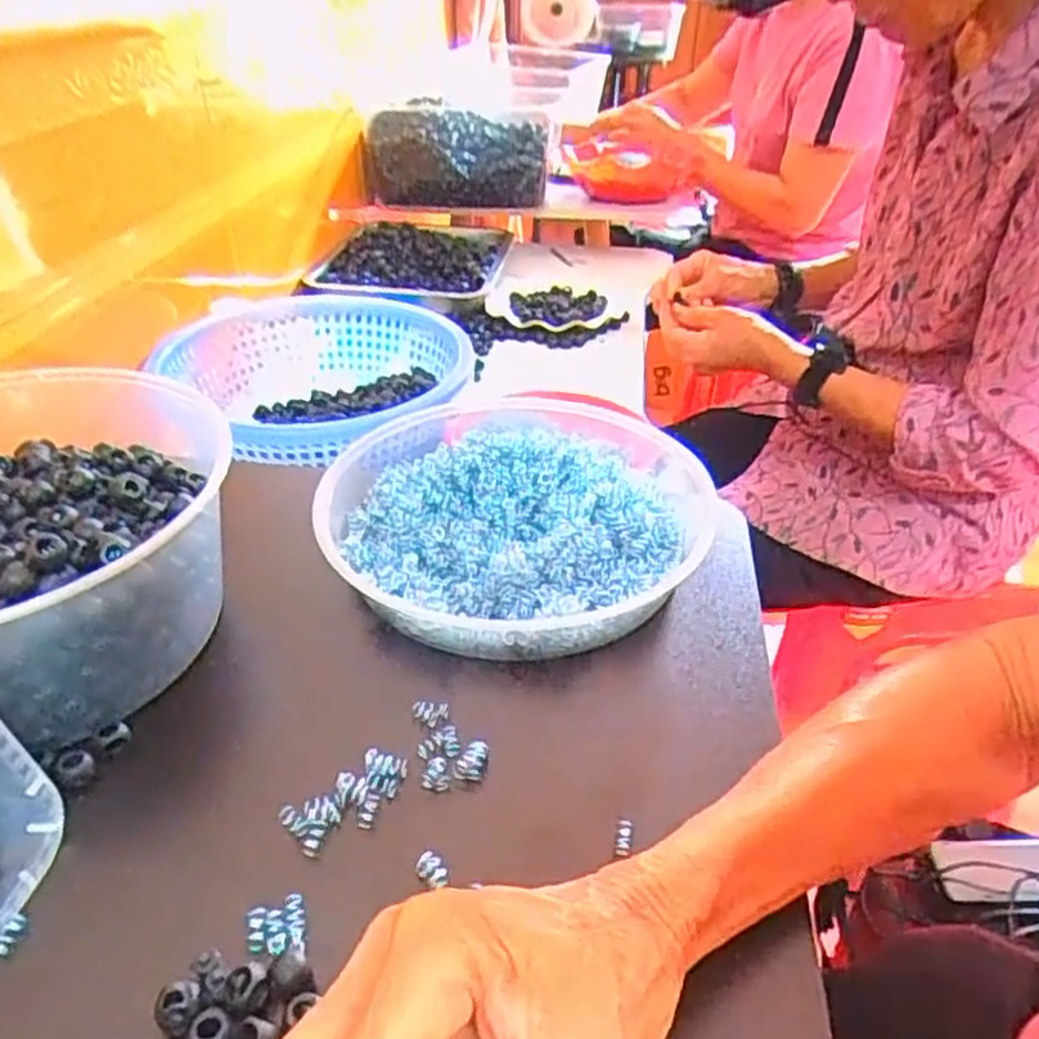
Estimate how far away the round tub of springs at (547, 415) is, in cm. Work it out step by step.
Edges: (311, 520), (717, 520)
Actual size ≈ 24.4 cm
Apparent size = 717 - 311 = 406 px
Focal length ≈ 800 px
Distance = focal length × actual size / apparent size = 800 × 24.4 / 406 = 48.1 cm
